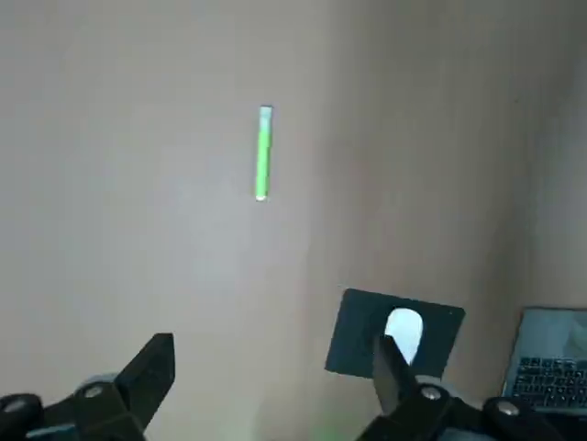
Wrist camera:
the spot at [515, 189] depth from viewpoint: 0.535 m.
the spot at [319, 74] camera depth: 0.490 m.
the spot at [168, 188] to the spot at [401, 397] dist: 0.494 m.
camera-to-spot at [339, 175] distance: 0.529 m.
